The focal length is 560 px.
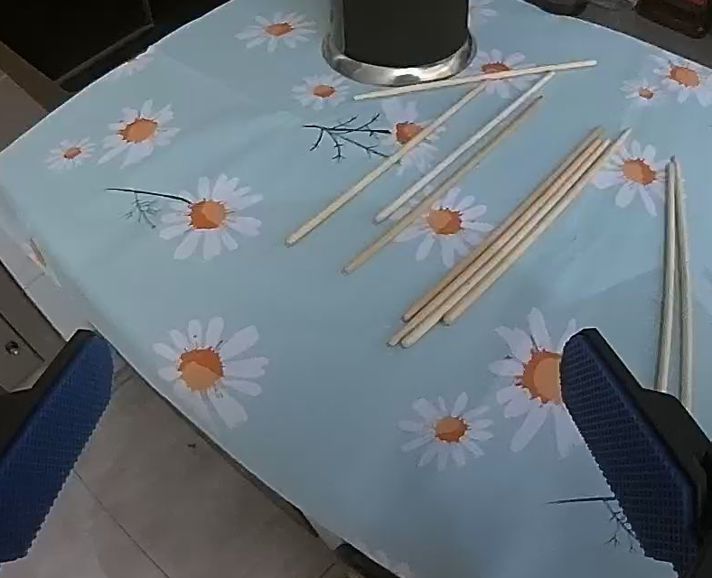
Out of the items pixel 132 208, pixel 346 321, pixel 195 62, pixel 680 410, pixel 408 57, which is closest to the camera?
pixel 680 410

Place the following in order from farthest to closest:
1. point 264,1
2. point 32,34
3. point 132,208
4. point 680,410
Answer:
point 32,34 → point 264,1 → point 132,208 → point 680,410

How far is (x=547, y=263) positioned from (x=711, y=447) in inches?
8.39

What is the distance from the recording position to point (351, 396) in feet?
0.81

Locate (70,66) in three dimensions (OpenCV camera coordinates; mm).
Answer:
(-449, -331, 735)

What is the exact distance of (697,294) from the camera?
26.0 cm

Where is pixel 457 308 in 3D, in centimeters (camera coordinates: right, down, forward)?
(4.9, 1.0, 26.9)

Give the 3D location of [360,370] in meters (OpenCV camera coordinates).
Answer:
(0.002, 0.038, 0.254)

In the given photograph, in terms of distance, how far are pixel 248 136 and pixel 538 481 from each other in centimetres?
26.8

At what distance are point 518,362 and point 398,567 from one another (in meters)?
0.11

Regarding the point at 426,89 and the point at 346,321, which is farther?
the point at 426,89

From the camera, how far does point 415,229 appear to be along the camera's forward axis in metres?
0.30

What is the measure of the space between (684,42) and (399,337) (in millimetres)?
386

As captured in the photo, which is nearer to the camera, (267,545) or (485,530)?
(485,530)

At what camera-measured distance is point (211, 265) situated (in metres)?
0.29

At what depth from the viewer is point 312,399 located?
247 millimetres

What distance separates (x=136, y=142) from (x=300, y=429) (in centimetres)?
23.4

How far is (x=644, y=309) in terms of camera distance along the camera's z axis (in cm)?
26.0

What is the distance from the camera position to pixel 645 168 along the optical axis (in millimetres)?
314

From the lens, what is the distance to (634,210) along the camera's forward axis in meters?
0.30

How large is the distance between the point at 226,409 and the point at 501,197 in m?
0.19

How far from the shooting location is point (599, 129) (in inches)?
13.12

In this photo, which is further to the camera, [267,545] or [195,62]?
[267,545]
